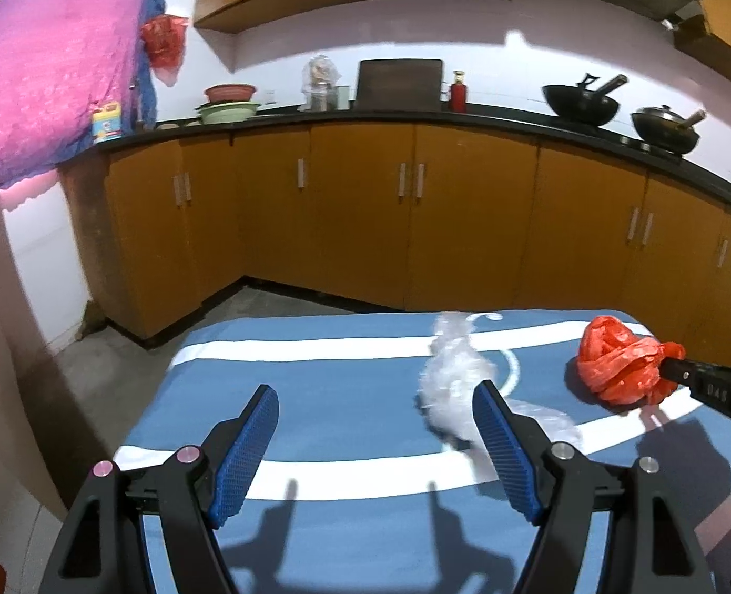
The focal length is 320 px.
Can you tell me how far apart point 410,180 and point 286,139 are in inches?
19.25

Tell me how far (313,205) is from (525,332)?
3.216 feet

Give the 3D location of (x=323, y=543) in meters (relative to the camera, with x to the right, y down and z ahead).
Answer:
(-0.024, 0.133, 0.138)

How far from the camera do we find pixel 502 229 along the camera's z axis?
0.929m

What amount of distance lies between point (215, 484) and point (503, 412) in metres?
0.083

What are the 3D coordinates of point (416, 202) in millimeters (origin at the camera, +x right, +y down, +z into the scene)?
(161, -304, 1001)

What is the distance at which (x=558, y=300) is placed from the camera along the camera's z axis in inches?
37.36

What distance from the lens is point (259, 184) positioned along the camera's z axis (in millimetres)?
1198

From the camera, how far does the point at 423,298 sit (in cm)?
114.6

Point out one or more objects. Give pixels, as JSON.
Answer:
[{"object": "clear plastic wrap", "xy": [452, 382]}]

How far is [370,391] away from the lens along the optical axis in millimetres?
247

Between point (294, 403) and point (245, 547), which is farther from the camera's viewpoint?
point (294, 403)

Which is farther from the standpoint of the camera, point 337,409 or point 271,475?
point 337,409

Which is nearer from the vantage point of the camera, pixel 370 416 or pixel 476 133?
pixel 370 416

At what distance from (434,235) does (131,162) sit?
40.66 inches

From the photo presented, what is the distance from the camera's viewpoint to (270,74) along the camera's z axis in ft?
4.951

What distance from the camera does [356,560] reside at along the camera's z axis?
12.9cm

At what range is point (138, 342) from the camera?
1.108m
